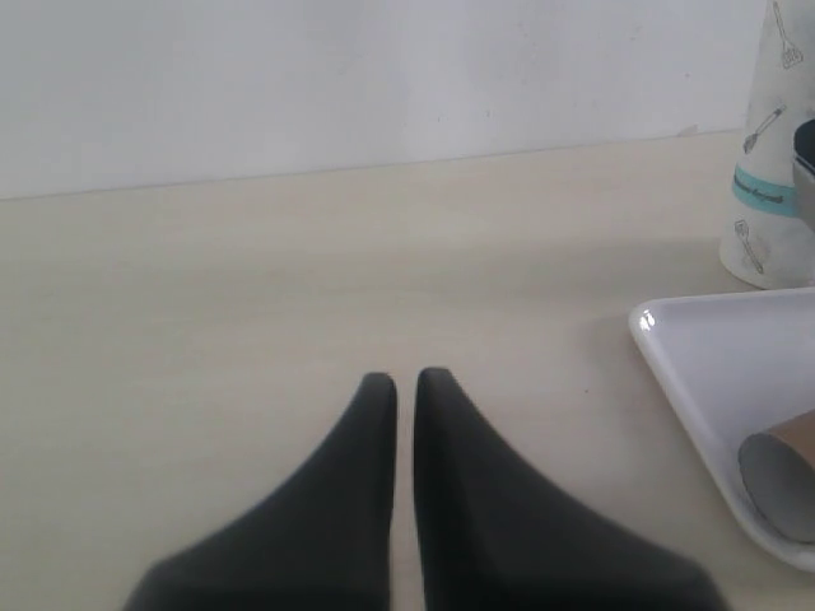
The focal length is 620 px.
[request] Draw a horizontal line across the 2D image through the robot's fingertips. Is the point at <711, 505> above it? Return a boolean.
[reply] False
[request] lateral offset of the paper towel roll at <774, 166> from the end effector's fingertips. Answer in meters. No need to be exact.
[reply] Right by 0.23 m
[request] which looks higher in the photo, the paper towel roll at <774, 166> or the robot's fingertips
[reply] The paper towel roll at <774, 166>
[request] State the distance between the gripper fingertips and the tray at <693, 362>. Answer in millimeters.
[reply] 301 mm
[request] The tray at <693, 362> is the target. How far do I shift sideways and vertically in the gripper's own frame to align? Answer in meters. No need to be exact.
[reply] Right by 0.17 m, down by 0.10 m
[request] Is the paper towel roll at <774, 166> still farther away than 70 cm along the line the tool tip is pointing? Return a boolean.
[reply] False
